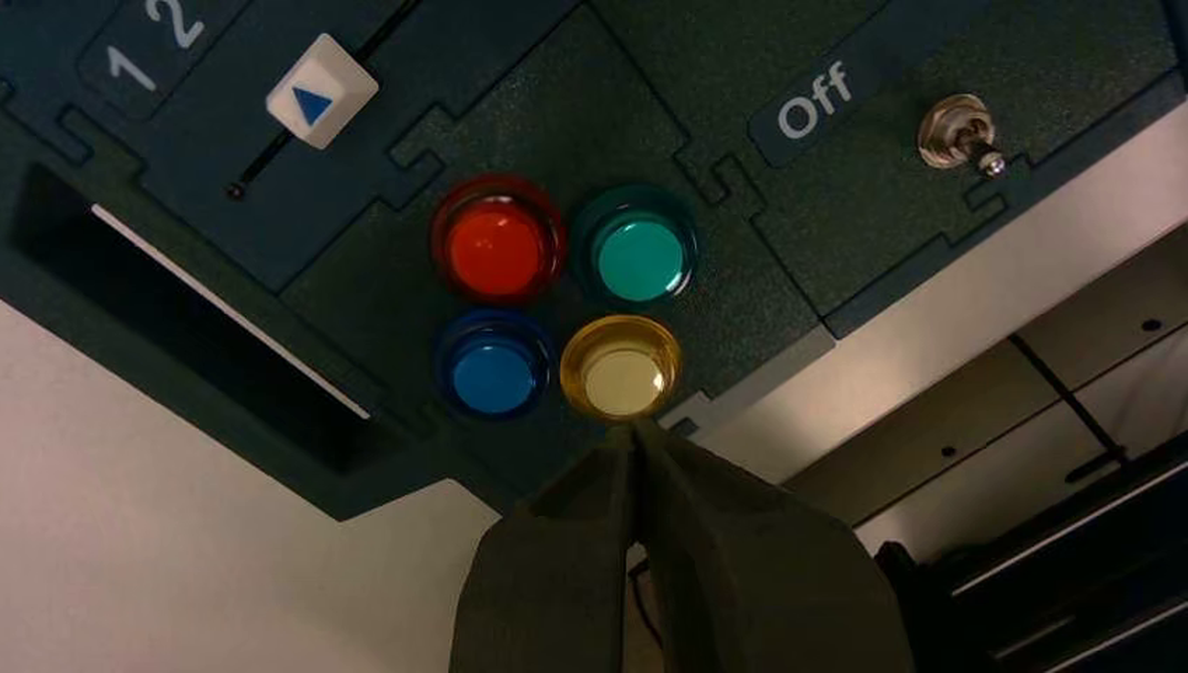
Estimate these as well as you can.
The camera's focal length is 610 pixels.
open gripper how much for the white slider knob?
19 mm
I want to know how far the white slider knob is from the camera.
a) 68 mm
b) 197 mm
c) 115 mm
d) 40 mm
c
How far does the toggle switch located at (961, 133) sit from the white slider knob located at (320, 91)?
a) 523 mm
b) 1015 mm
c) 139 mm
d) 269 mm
c
